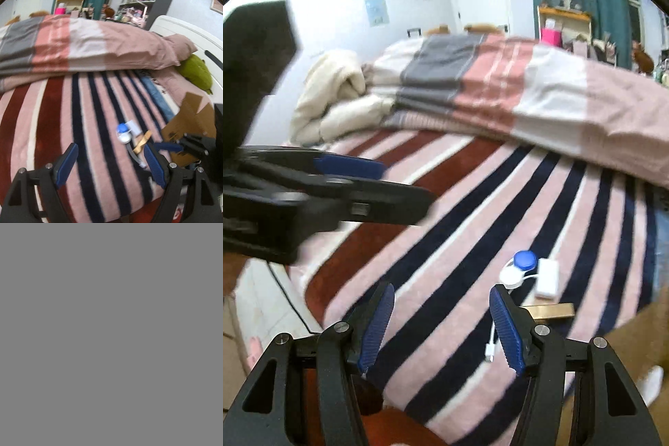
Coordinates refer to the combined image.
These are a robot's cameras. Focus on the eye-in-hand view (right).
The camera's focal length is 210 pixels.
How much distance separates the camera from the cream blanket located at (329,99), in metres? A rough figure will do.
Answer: 0.55 metres.
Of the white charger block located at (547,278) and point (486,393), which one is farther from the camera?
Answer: The white charger block located at (547,278).
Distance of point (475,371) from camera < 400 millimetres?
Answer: Yes.
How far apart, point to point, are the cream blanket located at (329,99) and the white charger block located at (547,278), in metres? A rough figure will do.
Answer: 0.79 metres.
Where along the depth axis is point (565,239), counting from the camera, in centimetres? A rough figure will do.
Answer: 29 centimetres.
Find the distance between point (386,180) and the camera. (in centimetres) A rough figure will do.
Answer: 41 centimetres.
